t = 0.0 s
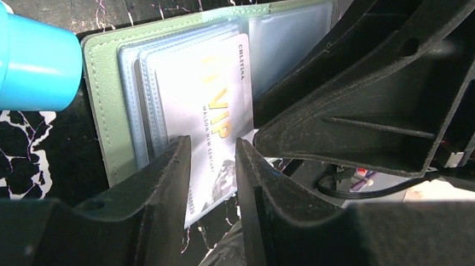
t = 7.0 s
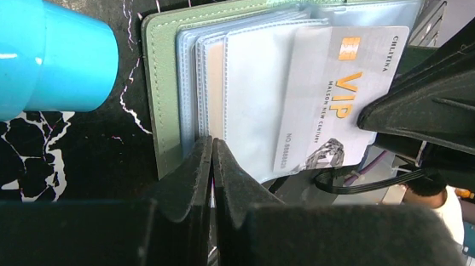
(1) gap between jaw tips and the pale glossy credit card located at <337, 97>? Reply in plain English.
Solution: 6.6 centimeters away.
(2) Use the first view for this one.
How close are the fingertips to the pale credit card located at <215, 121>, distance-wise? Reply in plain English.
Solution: 1.7 centimeters, roughly.
